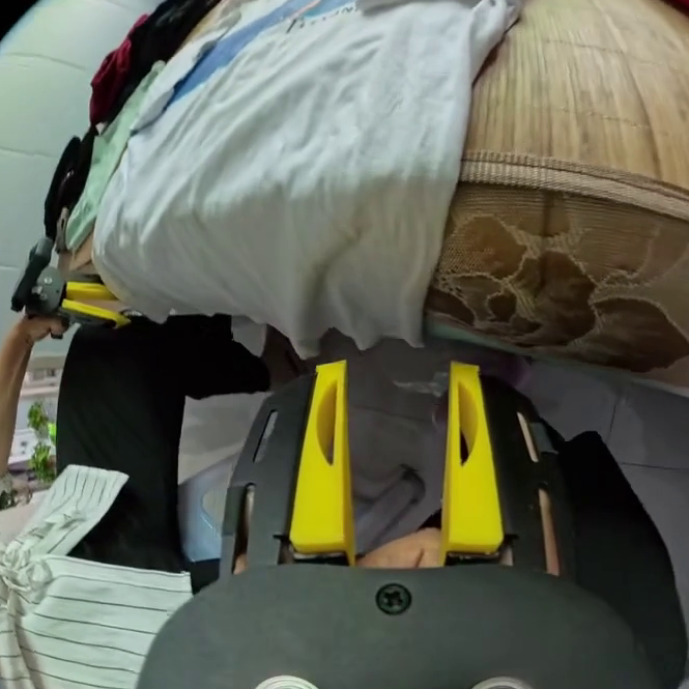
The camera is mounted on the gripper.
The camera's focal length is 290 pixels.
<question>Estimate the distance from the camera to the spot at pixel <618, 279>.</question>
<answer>About 116 millimeters.</answer>
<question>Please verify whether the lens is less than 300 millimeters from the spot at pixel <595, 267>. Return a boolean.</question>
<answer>True</answer>
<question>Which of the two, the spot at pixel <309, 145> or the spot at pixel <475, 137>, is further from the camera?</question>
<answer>The spot at pixel <309, 145>.</answer>
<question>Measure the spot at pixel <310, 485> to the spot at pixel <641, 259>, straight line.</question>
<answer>About 185 millimeters.</answer>
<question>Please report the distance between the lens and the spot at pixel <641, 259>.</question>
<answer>About 96 millimeters.</answer>
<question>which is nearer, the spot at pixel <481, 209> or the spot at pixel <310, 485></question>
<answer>The spot at pixel <310, 485>.</answer>
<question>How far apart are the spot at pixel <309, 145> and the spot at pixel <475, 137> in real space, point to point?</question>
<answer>About 96 millimeters.</answer>
